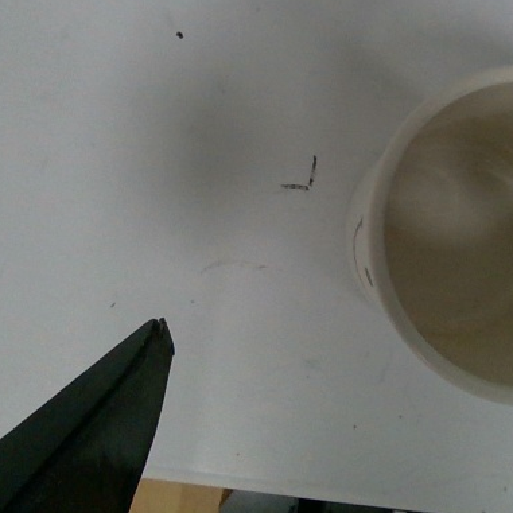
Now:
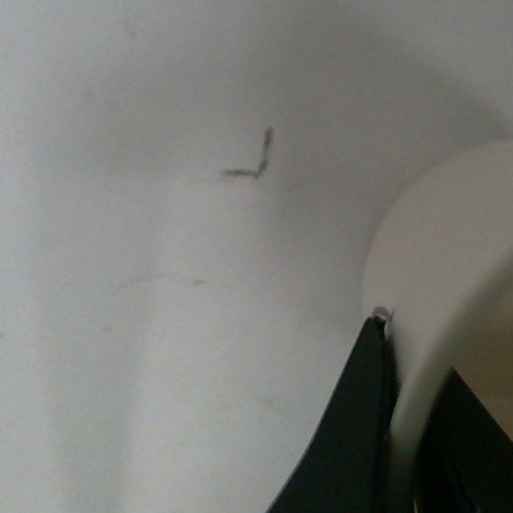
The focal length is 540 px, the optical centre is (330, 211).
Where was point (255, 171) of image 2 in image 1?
[305, 185]
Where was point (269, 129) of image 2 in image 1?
[316, 156]
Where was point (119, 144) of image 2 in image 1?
[209, 165]
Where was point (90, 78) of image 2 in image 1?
[192, 120]
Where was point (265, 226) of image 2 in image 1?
[311, 226]
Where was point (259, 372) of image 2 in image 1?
[304, 337]
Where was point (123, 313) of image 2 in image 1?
[205, 289]
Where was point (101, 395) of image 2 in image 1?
[185, 353]
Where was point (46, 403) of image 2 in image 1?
hidden
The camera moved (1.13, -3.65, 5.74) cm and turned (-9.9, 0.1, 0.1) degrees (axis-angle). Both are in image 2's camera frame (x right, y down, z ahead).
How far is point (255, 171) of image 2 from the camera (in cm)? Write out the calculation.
Match in image 1: (305, 185)
Lens distortion: small
With the camera's turn undone = (305, 185) rotated by (9.9, -0.1, -0.1) degrees = (303, 90)
Disparity in y = 90 − 171 = -81 px
Pixels from centre = 90 − 211 = -121 px
Depth = (focal length × move down − pixels from centre × move ahead) / disparity = (540 × (-3.65) − (-121) × 5.74) / (-81) = (-1971 − (-694.54)) / (-81) = -1276.46 / (-81) = 15.8 cm
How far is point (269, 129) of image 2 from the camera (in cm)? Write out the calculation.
Match in image 1: (316, 156)
Lens distortion: small
With the camera's turn undone = (316, 156) rotated by (9.9, -0.1, -0.1) degrees = (314, 59)
Disparity in y = 59 − 129 = -70 px
Pixels from centre = 59 − 211 = -152 px
Depth = (focal length × move down − pixels from centre × move ahead) / disparity = (540 × (-3.65) − (-152) × 5.74) / (-70) = (-1971 − (-872.48)) / (-70) = -1098.52 / (-70) = 15.7 cm
